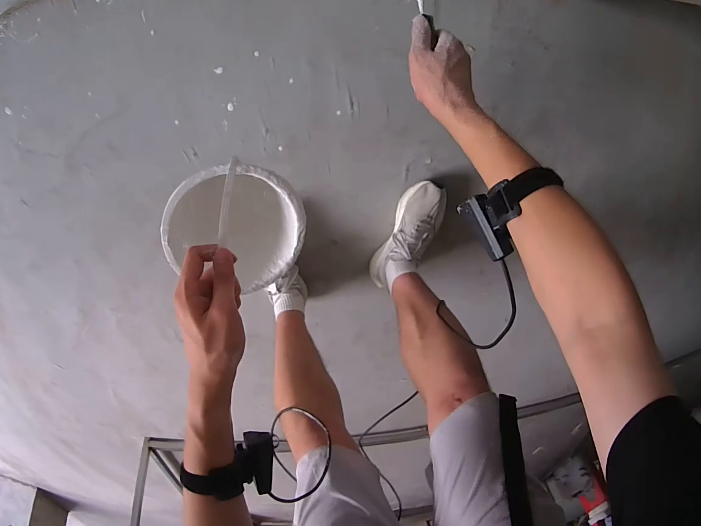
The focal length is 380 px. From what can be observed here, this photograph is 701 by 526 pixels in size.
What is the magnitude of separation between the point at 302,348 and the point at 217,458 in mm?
414

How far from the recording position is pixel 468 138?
1.119ft

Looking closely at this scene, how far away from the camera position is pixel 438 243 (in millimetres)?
1012

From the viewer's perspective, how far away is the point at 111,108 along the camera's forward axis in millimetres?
648

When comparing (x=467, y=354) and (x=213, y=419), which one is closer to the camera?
(x=213, y=419)

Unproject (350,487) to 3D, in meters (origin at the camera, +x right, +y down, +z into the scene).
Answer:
(0.000, 0.323, 0.474)

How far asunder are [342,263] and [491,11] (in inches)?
28.20

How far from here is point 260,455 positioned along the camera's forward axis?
35.6 cm

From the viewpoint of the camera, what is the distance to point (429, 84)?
353mm

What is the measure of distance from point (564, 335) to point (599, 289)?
0.049 metres

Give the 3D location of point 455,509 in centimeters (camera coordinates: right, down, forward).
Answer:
(14.0, 32.9, 41.0)

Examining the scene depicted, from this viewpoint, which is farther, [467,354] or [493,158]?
[467,354]

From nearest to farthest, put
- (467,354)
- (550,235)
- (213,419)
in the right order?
(550,235) → (213,419) → (467,354)

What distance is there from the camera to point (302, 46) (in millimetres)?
660

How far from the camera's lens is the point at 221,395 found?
1.047 feet

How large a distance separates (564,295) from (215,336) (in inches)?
11.55

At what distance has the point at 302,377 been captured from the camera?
65.2 cm

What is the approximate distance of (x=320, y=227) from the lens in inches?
35.36

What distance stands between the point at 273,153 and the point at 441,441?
0.639 m

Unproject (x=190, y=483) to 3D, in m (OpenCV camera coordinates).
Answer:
(-0.157, 0.215, 0.299)

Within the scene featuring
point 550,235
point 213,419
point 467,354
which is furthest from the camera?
point 467,354

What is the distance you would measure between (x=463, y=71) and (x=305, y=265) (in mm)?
709
